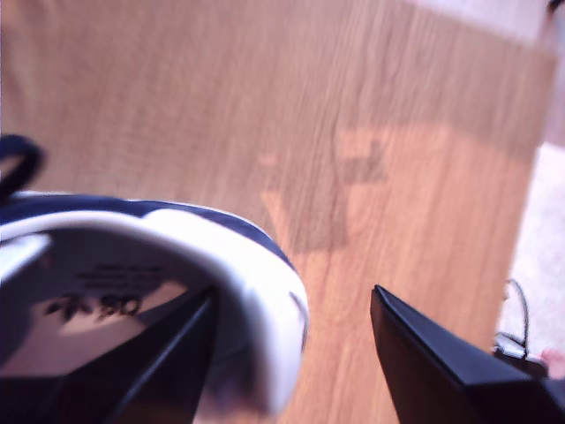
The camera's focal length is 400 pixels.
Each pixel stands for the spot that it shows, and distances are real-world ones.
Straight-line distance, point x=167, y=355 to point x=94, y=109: 0.148 m.
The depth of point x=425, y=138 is 0.216 m.
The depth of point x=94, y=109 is 0.194 m.
